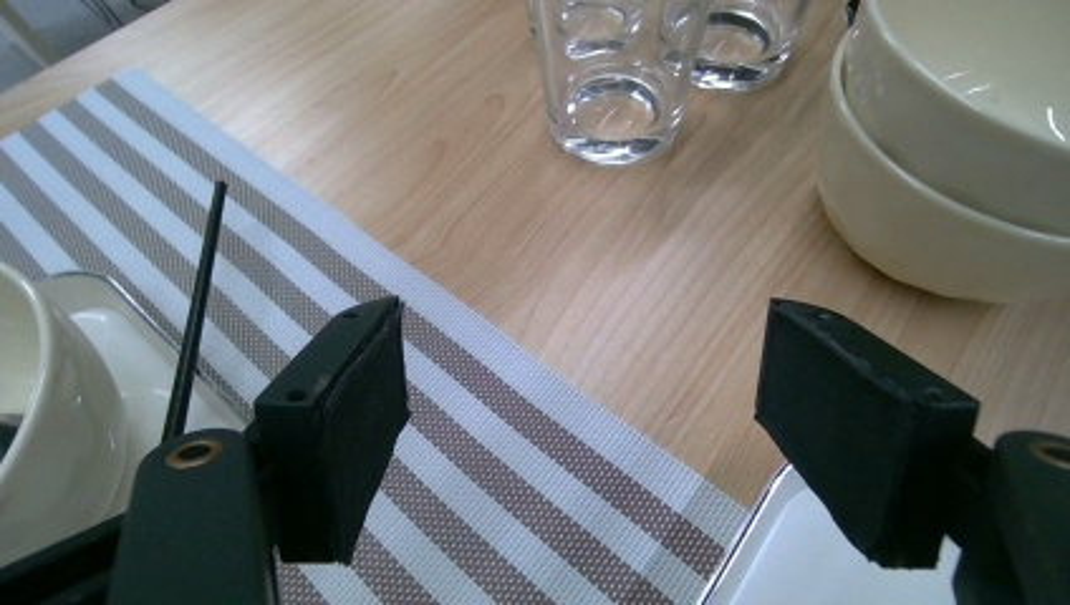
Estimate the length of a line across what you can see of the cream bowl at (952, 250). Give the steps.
Physical size ≈ 8.5 cm
Edge pixels: (822, 122), (1024, 298)
Size in the image = √((1024 - 822)² + (298 - 122)²) = 268 px
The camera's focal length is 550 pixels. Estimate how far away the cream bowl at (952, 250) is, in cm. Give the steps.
Distance = focal length · physical size / size in the image = 550 · 8.5 / 268 = 17.4 cm
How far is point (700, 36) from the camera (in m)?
0.21
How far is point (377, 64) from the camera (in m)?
0.31
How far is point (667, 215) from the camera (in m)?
0.24
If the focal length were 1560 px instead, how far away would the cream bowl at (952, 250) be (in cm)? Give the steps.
Distance = focal length · physical size / size in the image = 1560 · 8.5 / 268 = 49.5 cm
